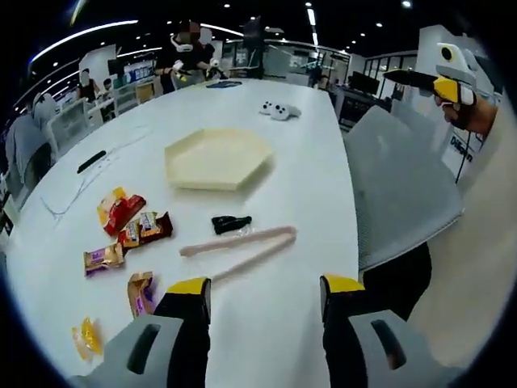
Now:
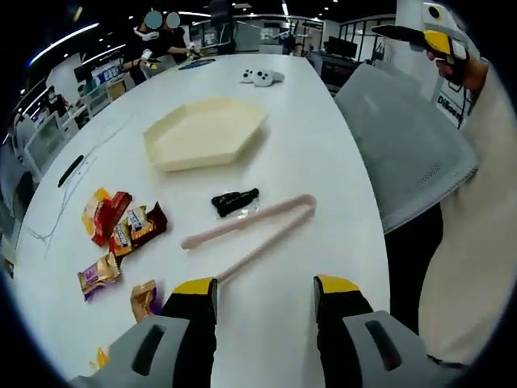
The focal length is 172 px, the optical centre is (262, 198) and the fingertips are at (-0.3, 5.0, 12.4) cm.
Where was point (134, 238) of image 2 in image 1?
[142, 236]
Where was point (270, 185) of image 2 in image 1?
[263, 214]
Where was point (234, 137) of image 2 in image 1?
[241, 168]
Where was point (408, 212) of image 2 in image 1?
[387, 253]
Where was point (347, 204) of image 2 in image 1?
[328, 239]
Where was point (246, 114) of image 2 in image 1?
[256, 149]
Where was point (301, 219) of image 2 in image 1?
[283, 244]
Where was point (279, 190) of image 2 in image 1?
[270, 219]
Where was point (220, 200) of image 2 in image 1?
[219, 220]
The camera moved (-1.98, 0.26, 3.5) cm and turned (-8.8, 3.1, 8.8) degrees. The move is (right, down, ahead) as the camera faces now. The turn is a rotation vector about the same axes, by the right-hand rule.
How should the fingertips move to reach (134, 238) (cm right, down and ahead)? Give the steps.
Same point in image 1: (142, 236)
Lens distortion: too large to triangulate
Depth by eye ≈ 13.7 cm
Right of the camera ≈ -13.2 cm
Down from the camera ≈ 4.1 cm
From the fingertips = (right, down, depth) − fingertips = (-13.2, 4.1, 13.7) − (-0.3, 5.0, 12.4) = (-12.9, -0.9, 1.3) cm
Between the fingers? no
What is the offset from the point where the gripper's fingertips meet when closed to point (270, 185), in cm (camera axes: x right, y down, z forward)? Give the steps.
Same point in image 1: (263, 214)
Lens distortion: small
Without the rotation = (263, 214) rotated by (8.8, -3.1, -8.8) degrees = (254, 188)
Disparity in x = 254 − 270 = -16 px
Pixels from centre = 254 − 262 = -8 px
Depth = (focal length × move right − pixels from centre × move ahead) / disparity = (172 × (-1.98) − (-8) × 3.5) / (-16) = (-340.56 − (-28)) / (-16) = -312.56 / (-16) = 19.5 cm
Right of the camera = (x − centre x) × depth / focal length = (270 − 262) × 19.5 / 172 = 0.9 cm
Down from the camera = (y − centre y) × depth / focal length = (185 − 198) × 19.5 / 172 = -1.5 cm
From the fingertips = (right, down, depth) − fingertips = (0.9, -1.5, 19.5) − (-0.3, 5.0, 12.4) = (1.2, -6.5, 7.1) cm
Between the fingers? no
